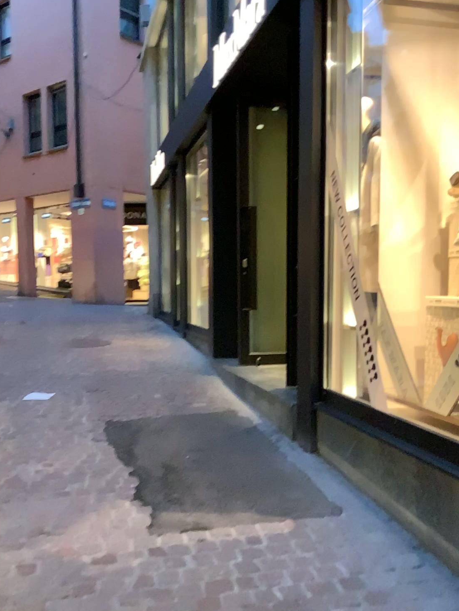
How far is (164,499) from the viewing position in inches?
126

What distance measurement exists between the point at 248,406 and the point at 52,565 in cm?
228

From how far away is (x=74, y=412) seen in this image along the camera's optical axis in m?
4.60

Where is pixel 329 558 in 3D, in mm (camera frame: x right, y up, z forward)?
(396, -1004, 2570)

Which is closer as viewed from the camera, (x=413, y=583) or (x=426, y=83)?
(x=413, y=583)

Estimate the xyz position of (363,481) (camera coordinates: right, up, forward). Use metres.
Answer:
(0.68, -0.89, 3.28)

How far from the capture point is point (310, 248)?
3.98 m

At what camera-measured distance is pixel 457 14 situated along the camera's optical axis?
414 centimetres

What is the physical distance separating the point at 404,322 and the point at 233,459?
146cm

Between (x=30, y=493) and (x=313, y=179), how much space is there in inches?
92.9

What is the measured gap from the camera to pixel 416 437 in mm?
2847

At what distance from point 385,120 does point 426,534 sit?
2.58 m

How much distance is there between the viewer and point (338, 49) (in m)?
4.00

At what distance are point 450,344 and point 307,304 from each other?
0.86 m

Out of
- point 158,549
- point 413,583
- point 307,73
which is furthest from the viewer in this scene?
point 307,73

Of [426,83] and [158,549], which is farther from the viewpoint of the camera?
[426,83]

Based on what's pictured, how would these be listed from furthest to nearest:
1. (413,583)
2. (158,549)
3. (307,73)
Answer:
(307,73), (158,549), (413,583)

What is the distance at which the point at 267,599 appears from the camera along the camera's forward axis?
7.51 ft

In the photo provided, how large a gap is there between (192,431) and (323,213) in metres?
1.60

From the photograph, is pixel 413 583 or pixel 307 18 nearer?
pixel 413 583

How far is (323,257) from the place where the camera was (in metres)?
4.00

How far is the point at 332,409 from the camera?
377 cm

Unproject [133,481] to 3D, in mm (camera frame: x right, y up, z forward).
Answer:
(-508, -930, 3443)
